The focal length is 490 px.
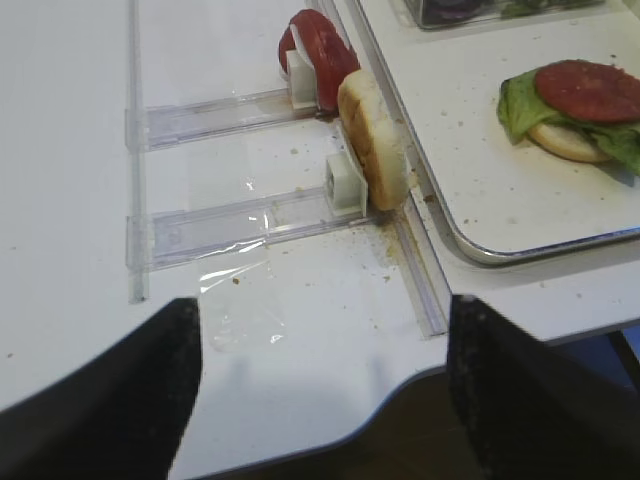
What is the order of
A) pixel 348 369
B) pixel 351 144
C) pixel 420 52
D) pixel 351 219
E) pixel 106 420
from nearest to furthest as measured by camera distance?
pixel 106 420, pixel 348 369, pixel 351 144, pixel 351 219, pixel 420 52

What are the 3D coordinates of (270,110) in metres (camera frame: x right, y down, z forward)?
(-0.040, -0.083, 0.384)

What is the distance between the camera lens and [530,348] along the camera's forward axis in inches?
3.52

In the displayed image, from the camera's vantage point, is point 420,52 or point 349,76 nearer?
point 349,76

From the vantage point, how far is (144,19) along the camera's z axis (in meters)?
0.451

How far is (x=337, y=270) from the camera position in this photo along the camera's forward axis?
306 millimetres

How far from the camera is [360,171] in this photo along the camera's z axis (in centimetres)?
28.5

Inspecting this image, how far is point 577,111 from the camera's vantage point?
33.0 cm

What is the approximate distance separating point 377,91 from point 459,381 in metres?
0.183

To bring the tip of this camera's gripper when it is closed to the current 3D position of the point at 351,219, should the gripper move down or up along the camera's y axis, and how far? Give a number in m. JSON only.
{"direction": "up", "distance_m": 0.026}

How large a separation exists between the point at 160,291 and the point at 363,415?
5.53 inches

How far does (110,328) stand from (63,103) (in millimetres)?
204

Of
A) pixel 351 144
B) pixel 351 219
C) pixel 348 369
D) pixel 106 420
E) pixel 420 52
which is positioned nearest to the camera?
pixel 106 420

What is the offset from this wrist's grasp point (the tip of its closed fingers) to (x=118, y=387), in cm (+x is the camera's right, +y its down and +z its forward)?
(-3.3, -0.1, -4.2)

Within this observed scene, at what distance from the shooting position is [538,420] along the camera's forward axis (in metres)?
0.078

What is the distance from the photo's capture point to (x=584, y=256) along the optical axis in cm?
30.9

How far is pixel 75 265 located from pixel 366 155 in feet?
0.642

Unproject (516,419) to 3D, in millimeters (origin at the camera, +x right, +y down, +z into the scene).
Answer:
(34, 35, 86)

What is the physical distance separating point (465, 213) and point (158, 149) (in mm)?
225

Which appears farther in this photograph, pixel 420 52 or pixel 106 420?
pixel 420 52

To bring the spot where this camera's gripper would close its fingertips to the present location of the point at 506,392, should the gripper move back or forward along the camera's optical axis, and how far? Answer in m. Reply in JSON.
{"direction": "back", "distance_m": 0.031}

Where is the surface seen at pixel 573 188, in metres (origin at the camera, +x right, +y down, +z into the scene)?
(0.170, -0.019, 0.334)

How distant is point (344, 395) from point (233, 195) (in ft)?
0.501

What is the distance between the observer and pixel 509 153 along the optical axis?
1.154ft

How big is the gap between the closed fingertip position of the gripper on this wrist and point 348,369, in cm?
16.3

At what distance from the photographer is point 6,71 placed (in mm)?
417

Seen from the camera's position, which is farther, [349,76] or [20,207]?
[20,207]
